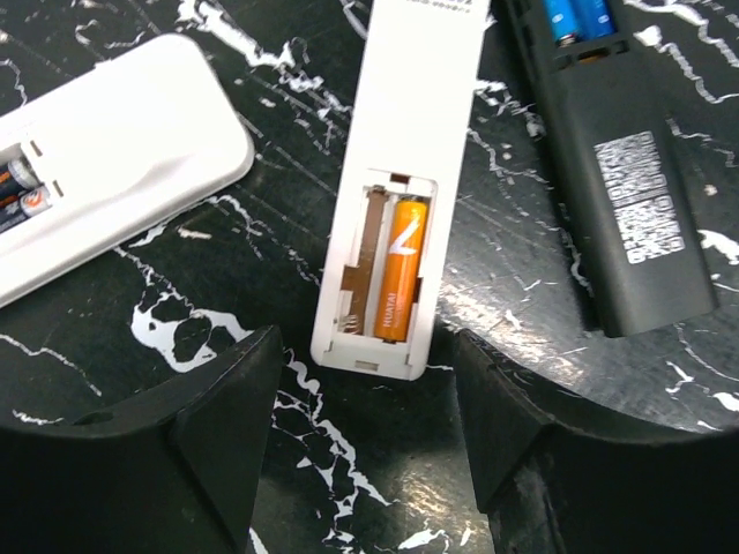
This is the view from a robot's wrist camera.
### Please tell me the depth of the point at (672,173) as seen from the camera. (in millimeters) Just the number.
145

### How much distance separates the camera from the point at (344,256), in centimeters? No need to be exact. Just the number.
14

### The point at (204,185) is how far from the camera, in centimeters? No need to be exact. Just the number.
14

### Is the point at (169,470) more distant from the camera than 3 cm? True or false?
True

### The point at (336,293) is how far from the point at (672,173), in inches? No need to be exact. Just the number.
5

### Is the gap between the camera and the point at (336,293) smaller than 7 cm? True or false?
False

